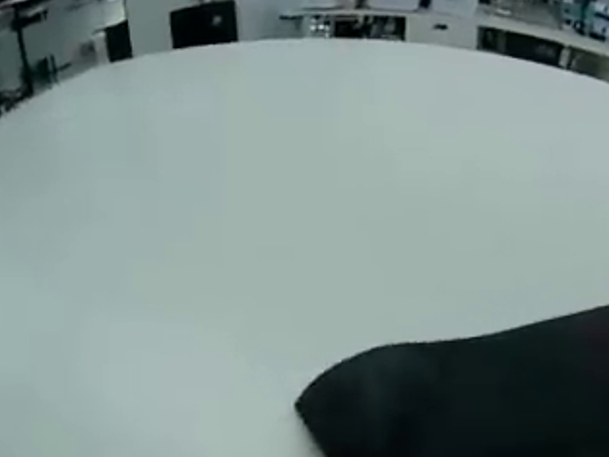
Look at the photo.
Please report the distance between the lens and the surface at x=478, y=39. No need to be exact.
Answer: 78 inches
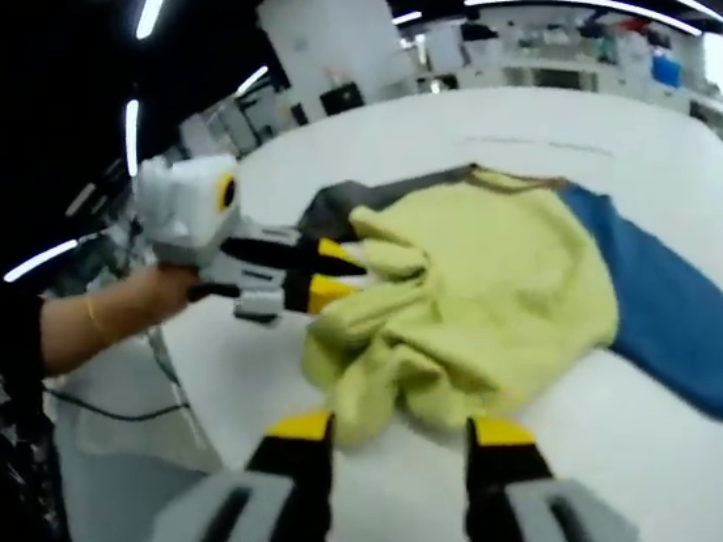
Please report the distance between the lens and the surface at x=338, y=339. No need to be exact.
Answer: 7 inches
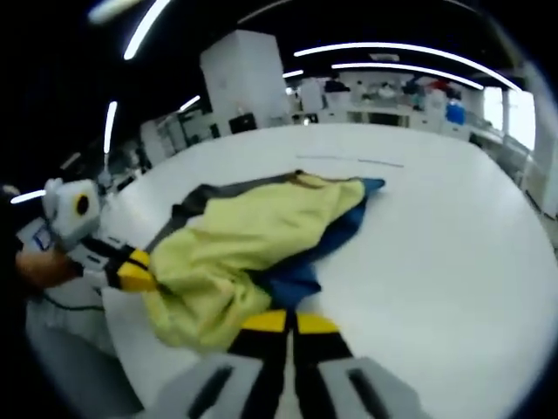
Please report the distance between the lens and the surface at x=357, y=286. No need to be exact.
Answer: 6 inches
